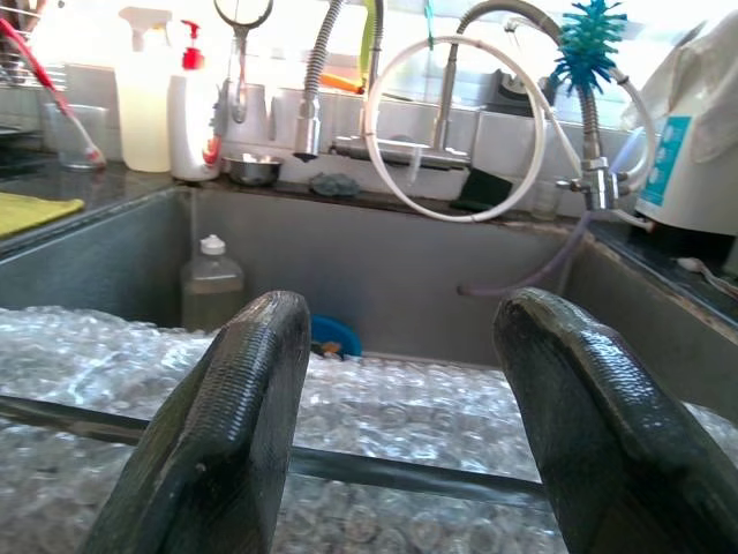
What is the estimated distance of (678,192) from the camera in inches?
20.19

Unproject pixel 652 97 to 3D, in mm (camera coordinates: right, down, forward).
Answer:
(341, -220, 564)

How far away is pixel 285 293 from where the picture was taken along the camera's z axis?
0.340 feet

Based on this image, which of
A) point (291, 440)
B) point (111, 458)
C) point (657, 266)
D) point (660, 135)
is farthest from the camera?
point (660, 135)

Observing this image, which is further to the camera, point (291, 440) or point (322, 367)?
point (322, 367)

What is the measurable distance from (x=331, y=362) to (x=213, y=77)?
525 millimetres

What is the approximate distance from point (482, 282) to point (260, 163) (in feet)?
1.087

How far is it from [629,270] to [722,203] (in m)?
0.132

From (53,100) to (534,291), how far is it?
0.660 metres

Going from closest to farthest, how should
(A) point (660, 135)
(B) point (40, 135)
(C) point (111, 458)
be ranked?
1. (C) point (111, 458)
2. (A) point (660, 135)
3. (B) point (40, 135)

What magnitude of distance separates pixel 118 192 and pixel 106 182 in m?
0.044

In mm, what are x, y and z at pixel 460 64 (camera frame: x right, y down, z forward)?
(118, -291, 629)

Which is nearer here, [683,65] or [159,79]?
[683,65]

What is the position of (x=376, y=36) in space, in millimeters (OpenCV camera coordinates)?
(3, -291, 556)

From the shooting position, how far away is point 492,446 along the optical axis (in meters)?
0.147

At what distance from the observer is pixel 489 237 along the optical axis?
1.959 feet

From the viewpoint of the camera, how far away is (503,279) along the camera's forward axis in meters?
0.615

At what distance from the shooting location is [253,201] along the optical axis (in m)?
0.599

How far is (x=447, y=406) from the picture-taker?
160 millimetres

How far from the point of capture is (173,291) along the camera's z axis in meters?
0.568

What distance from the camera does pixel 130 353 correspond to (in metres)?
0.166

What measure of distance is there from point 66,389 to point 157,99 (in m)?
0.522

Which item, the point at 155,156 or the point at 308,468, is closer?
the point at 308,468
